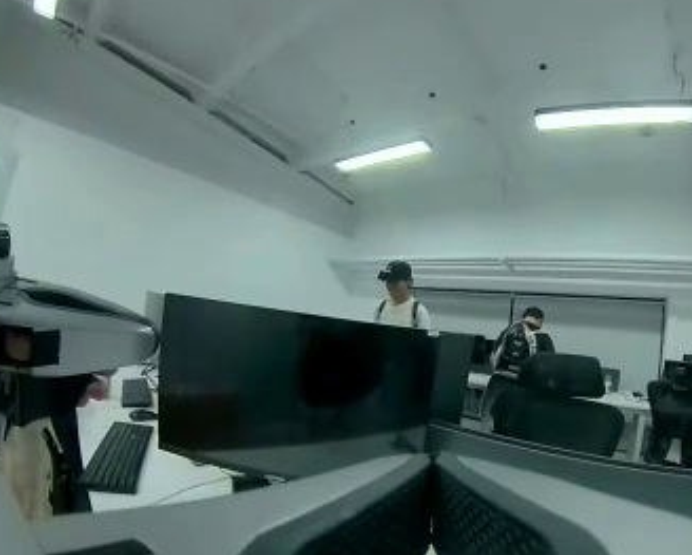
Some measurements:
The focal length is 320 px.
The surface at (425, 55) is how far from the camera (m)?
2.43 m.
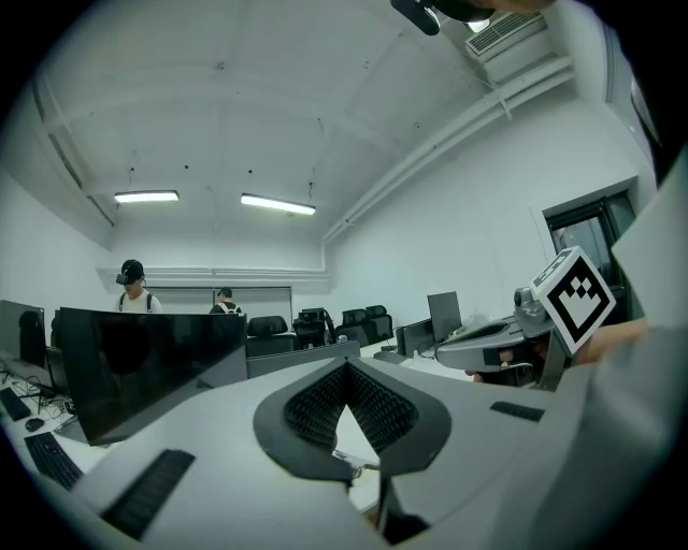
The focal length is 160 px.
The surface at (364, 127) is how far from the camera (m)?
1.68 m.
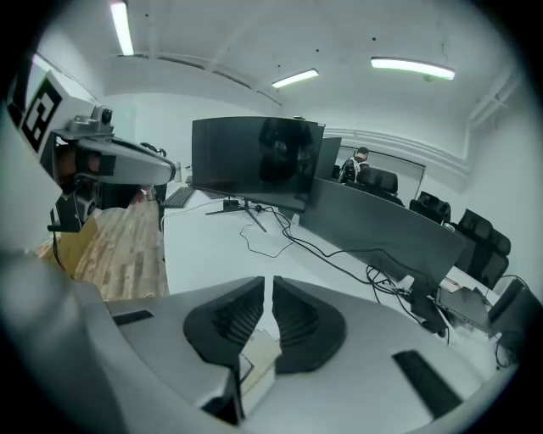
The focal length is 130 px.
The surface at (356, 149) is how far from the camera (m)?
2.78 m.
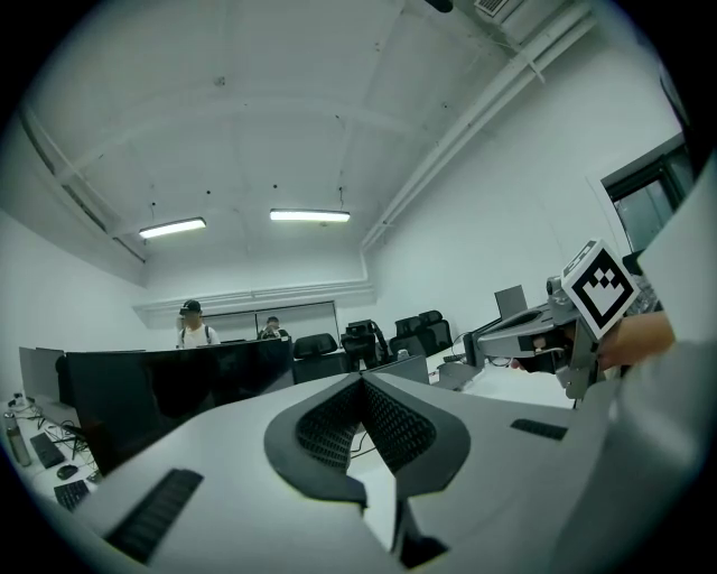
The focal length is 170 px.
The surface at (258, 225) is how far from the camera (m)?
2.92 m.
